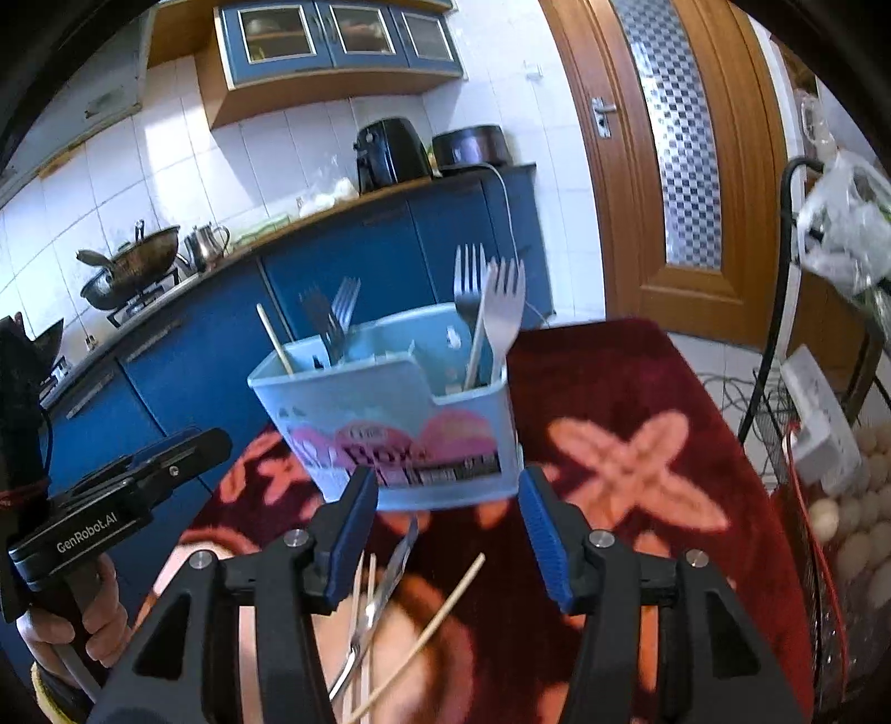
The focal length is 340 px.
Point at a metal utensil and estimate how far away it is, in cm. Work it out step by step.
Position in the image: (505, 285)
Endpoints: (482, 318), (520, 324)
Size in the image = sqrt((520 - 482)^2 + (324 - 318)^2) = 38 px
Real size ≈ 2.4 cm
Distance = focal length * real size / size in the image = 340 * 2.4 / 38 = 21.5 cm
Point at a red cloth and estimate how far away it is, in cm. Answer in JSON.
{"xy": [508, 647], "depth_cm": 15.6}
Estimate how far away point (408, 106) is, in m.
1.290
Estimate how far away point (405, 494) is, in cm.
26.9
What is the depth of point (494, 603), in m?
0.184
